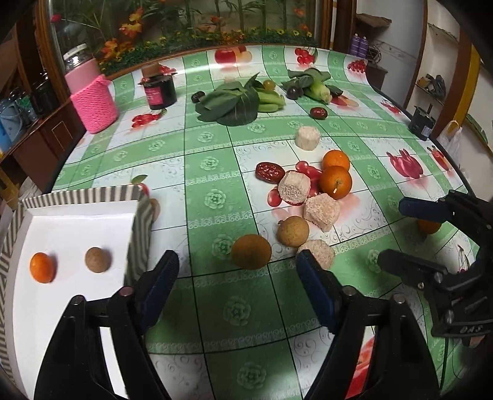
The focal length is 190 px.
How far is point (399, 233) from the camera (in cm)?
14.1
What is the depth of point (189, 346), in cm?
10.1
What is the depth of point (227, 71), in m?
0.373
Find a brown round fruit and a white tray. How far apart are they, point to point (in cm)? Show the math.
Brown round fruit: pixel (250, 252), depth: about 12.3 cm
White tray: pixel (81, 210), depth: about 15.6 cm
Offset in the image plane: about 18.1 cm
Depth offset = 15.6 - 12.3 = 3.3 cm
Total distance = sqrt(offset in the image plane^2 + depth offset^2) = sqrt(18.1^2 + 3.3^2) = 18.4 cm
